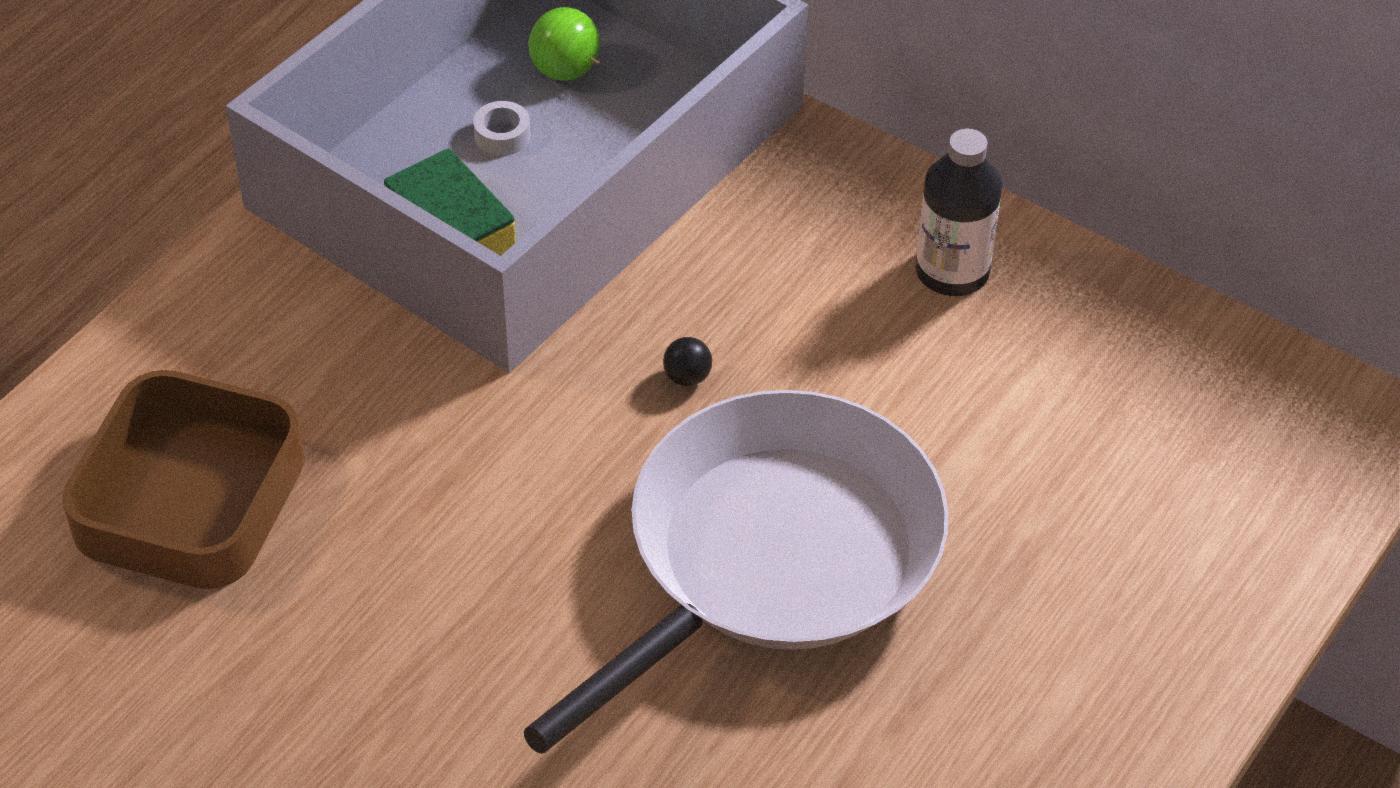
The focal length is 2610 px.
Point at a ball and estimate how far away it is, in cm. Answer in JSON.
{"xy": [687, 361], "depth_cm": 208.3}
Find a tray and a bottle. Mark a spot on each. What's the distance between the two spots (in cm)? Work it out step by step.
Tray: pixel (184, 479), depth ≈ 204.1 cm
Bottle: pixel (959, 217), depth ≈ 210.6 cm
Difference across the image ≈ 64.8 cm
Depth difference = 210.6 - 204.1 = 6.5 cm
Straight-line distance = √(difference across the image² + depth difference²) = √(64.8² + 6.5²) = 65.1 cm
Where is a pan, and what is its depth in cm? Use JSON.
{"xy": [773, 532], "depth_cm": 201.2}
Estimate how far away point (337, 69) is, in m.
2.225
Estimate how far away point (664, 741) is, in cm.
189.4
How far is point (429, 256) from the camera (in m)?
2.084
